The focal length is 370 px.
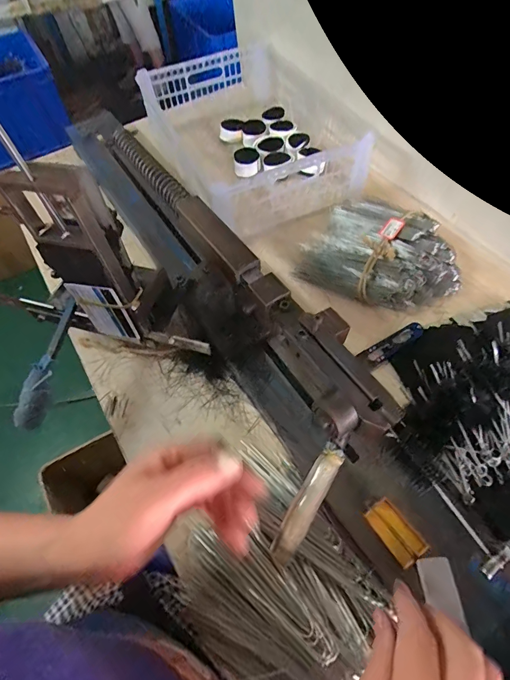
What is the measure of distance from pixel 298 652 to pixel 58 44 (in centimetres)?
212.8

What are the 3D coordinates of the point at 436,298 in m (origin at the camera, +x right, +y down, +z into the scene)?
(0.253, -0.058, 0.512)

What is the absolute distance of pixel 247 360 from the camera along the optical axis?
0.444 m

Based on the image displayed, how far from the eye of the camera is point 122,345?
50.6 cm

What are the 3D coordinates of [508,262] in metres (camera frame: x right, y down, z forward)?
(0.374, -0.115, 0.542)

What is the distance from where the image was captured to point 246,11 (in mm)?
659

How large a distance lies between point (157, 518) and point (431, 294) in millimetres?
450

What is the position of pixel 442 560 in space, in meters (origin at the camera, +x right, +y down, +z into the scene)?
(0.165, 0.195, 0.325)

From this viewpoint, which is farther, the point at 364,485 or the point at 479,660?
the point at 364,485

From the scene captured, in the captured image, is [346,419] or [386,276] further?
[386,276]

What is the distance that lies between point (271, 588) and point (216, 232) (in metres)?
0.371

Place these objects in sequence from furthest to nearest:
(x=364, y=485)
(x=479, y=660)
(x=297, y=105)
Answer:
(x=297, y=105) > (x=364, y=485) > (x=479, y=660)

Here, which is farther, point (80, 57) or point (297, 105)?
point (80, 57)

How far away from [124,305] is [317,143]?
502 mm

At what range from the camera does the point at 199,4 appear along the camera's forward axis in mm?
1330

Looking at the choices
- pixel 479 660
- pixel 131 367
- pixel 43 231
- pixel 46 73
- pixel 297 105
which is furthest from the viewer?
pixel 46 73

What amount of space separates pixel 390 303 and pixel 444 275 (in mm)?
89

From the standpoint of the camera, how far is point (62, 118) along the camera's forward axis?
127.8 cm

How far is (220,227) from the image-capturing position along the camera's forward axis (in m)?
0.441

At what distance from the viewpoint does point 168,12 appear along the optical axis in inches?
58.09

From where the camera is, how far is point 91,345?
0.509m

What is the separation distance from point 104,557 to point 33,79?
135.3 centimetres

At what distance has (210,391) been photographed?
0.471m
